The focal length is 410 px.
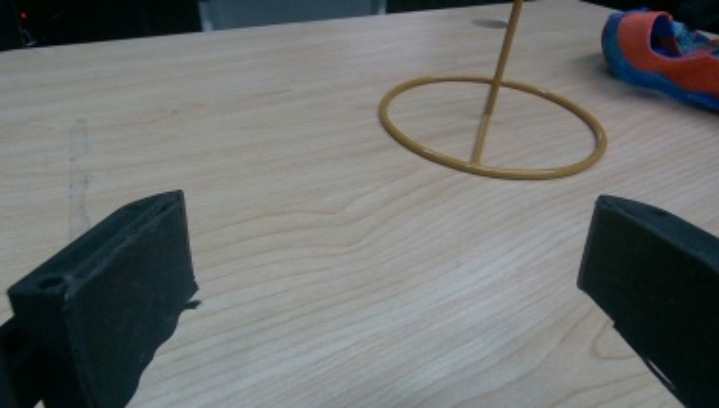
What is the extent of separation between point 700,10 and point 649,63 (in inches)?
3.29

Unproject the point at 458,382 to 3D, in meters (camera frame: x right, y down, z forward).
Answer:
(0.034, 0.062, 0.146)

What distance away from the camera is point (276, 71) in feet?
1.23

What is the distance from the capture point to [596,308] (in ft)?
0.57

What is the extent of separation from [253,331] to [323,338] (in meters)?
0.03

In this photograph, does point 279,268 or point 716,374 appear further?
point 279,268

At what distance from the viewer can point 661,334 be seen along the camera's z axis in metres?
0.07

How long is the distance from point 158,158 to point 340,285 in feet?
0.50

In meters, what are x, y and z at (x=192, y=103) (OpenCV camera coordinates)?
(-0.131, -0.079, 0.316)

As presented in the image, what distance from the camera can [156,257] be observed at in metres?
0.07

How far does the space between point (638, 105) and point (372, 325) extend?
0.32 m

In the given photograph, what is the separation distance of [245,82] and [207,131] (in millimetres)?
90

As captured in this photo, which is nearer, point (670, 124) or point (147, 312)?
point (147, 312)

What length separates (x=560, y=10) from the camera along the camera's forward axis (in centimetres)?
62.0

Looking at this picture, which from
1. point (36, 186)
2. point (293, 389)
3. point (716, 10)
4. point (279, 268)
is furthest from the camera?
point (716, 10)

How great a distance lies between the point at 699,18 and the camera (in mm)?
377

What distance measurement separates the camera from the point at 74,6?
150.3cm

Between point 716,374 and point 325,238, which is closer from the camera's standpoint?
point 716,374

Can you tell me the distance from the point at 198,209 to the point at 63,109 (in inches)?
7.04

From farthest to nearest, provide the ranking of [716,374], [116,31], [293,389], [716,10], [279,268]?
[116,31] > [716,10] > [279,268] > [293,389] > [716,374]

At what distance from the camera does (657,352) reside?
0.08 meters

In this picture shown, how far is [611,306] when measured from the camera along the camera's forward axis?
8.7cm

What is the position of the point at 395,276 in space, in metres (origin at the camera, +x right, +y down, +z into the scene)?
(0.016, 0.032, 0.184)
